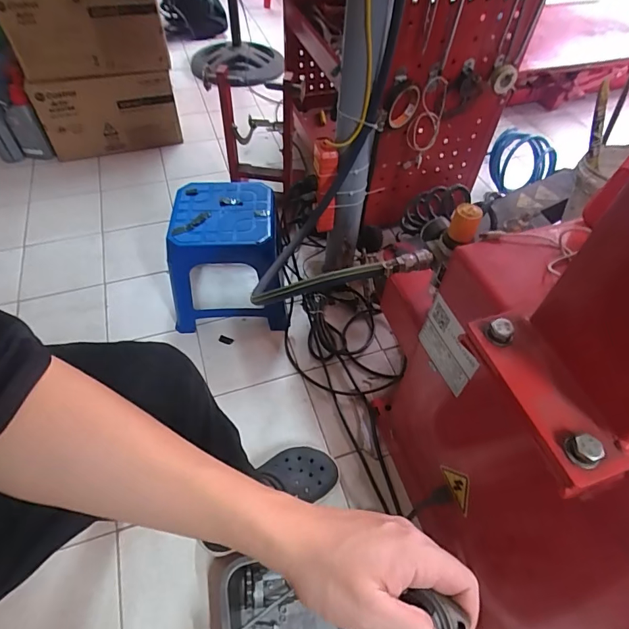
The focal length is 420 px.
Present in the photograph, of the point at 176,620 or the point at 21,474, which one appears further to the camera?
the point at 176,620

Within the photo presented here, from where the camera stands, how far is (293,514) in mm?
270

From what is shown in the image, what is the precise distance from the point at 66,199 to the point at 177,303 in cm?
73.2

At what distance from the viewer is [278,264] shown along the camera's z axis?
828 mm

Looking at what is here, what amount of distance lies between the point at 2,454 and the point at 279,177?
1.099 metres

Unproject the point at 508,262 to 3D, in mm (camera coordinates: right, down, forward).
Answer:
(207, -56, 445)

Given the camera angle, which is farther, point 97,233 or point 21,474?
point 97,233

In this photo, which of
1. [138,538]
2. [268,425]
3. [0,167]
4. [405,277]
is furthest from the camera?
[0,167]

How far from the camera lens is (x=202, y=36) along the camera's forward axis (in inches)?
84.95

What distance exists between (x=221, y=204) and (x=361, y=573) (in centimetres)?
80.8

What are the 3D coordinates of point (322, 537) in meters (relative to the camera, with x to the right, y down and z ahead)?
(0.005, 0.134, 0.255)

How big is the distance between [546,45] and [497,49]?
1839mm

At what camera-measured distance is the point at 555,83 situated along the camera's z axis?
165.8 centimetres

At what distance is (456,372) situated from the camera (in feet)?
1.697

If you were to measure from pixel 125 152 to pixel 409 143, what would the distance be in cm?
103.8

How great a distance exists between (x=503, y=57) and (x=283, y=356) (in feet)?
2.620

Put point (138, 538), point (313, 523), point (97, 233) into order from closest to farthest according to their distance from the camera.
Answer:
point (313, 523)
point (138, 538)
point (97, 233)

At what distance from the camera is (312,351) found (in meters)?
0.984

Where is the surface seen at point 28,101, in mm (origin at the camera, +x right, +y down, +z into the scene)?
(-891, -664, 1306)

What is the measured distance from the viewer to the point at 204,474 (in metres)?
0.277

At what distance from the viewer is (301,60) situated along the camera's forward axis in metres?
1.410

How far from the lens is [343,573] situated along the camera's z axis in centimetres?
23.6

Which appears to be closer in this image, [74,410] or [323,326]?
[74,410]
